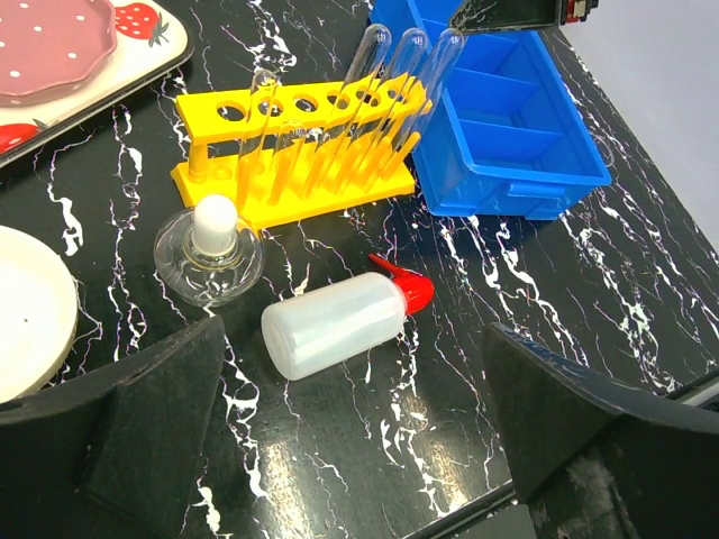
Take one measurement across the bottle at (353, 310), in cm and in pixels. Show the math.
Actual span ≈ 14.4 cm
Edges: (270, 353), (421, 276)
Span in the image = √((421 - 270)² + (353 - 276)²) = 169 px
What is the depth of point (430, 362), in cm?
39.9
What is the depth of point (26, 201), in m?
0.334
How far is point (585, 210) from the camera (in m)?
0.585
